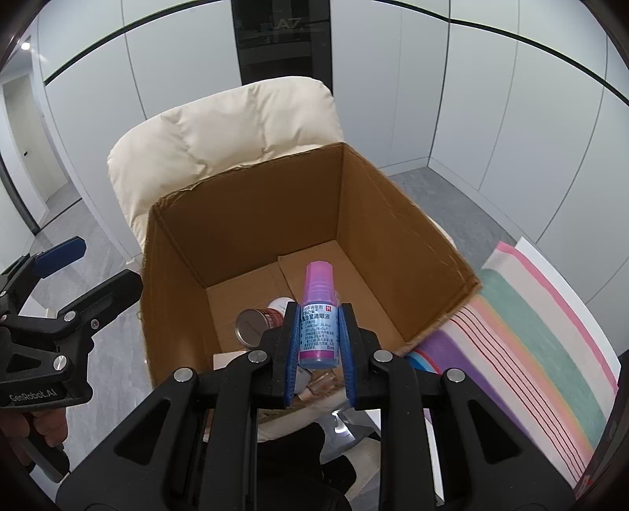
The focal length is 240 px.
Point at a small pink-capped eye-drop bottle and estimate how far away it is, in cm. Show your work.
Pixel: (319, 313)
Opposite edges: (301, 315), (337, 315)
Size in the image = 337 − 301 = 36 px
Actual size ≈ 1.7 cm
Distance from the camera = focal length × actual size / size in the image = 240 × 1.7 / 36 = 11.3 cm
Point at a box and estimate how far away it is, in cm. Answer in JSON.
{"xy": [232, 242], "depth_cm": 37.8}
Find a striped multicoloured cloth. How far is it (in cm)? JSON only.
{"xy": [510, 344], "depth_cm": 28.4}
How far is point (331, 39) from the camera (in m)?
0.690
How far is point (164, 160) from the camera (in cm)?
37.5
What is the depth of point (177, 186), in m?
0.407
